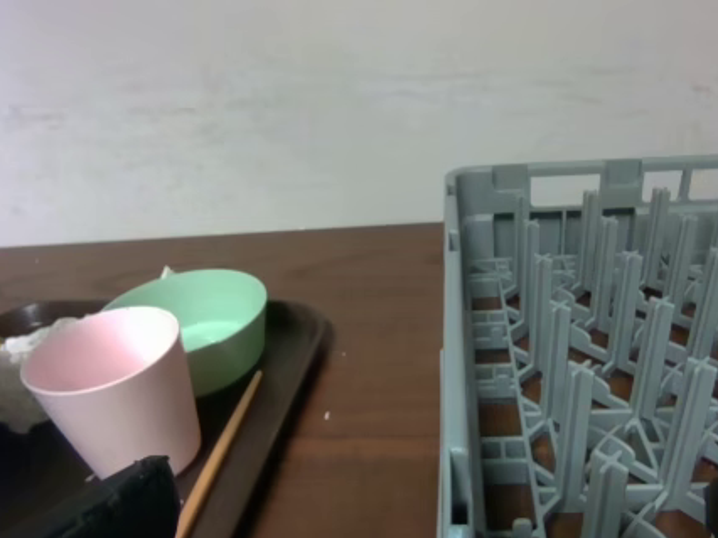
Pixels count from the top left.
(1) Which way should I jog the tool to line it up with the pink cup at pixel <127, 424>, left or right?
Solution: Left.
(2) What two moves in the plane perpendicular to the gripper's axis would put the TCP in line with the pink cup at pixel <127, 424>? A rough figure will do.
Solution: 6 in left, 4 in down.
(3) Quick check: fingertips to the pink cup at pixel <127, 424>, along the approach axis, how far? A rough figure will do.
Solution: 6 in.
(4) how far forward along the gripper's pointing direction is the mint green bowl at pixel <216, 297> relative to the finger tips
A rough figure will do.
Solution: 13 in.
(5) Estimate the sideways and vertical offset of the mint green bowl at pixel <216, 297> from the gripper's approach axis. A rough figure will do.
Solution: 7 in left, 4 in down.
